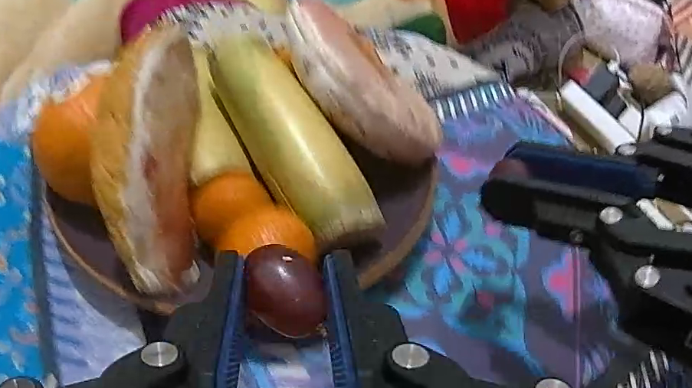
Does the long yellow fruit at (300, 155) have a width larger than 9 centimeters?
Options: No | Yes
No
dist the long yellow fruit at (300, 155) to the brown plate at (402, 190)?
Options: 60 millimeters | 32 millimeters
60 millimeters
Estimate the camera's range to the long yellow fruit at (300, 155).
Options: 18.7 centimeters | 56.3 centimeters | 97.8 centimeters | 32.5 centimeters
18.7 centimeters
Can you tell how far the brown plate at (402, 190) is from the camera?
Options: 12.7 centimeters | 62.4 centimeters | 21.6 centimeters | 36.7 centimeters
21.6 centimeters
